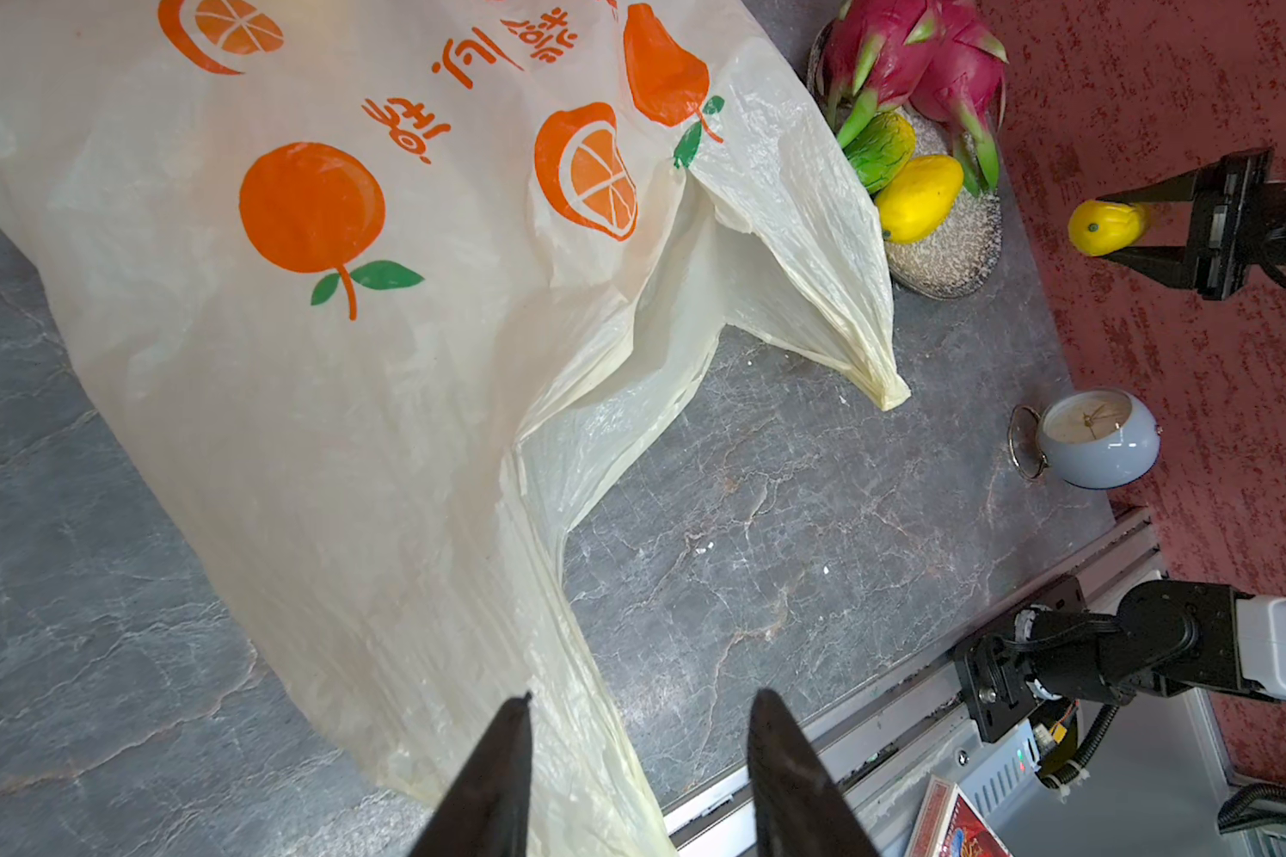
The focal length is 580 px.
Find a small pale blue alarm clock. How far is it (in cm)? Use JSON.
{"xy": [1097, 428], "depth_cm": 51.6}
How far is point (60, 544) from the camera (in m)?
0.22
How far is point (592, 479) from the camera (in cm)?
30.2
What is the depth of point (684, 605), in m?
0.35
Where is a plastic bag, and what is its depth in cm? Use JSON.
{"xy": [397, 155], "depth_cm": 19.4}
